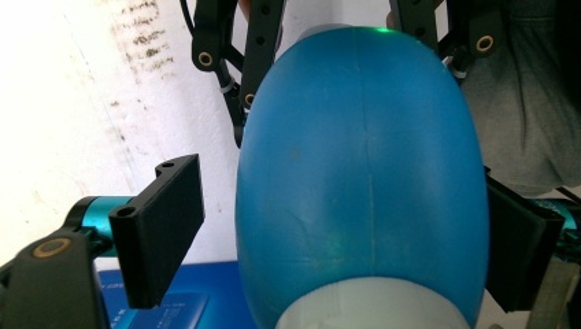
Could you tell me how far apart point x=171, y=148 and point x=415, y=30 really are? Going straight from point x=171, y=148 to point x=415, y=30 covers 0.239 m.
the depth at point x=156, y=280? Point x=156, y=280 sits 0.075 m from the camera.
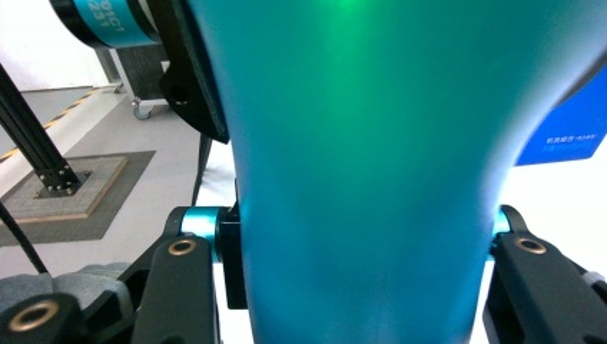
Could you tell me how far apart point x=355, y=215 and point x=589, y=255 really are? Going straight from point x=355, y=215 to point x=589, y=255 covers 0.256 m.
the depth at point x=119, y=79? Point x=119, y=79 sits 2.408 m from the camera.
